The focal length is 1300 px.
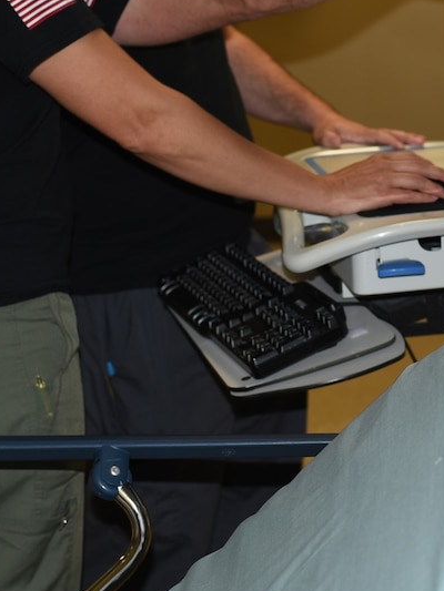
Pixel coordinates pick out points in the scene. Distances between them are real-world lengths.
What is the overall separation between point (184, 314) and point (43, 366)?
0.29 meters

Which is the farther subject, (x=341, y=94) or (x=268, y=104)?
(x=341, y=94)

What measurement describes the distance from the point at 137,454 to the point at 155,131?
466 mm

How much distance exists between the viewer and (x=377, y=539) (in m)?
1.02

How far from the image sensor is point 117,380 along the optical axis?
230 cm

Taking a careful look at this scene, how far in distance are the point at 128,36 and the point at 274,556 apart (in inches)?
43.9

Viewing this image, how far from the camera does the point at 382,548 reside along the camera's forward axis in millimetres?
1002

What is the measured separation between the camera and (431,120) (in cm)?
498

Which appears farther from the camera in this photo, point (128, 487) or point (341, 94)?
point (341, 94)

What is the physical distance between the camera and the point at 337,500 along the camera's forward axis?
113 centimetres

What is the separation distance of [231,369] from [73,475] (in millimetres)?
254

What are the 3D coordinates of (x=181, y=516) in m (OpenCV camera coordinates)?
(-0.07, 0.38, 2.28)

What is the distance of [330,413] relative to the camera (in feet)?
11.6

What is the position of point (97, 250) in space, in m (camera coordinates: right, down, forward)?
(-0.21, -0.08, 2.23)

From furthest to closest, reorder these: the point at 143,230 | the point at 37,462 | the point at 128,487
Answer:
1. the point at 143,230
2. the point at 37,462
3. the point at 128,487

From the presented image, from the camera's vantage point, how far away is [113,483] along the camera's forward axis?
1429 mm

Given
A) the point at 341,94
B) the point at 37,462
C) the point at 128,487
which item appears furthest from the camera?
the point at 341,94

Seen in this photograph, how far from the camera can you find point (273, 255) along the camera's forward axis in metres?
2.17

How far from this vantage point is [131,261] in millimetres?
2226

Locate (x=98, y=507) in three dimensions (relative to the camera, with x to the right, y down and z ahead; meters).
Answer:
(-0.22, 0.38, 2.36)

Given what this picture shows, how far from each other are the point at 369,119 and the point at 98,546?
286 centimetres

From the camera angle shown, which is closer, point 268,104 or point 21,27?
point 21,27

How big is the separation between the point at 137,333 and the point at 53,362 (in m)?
0.49
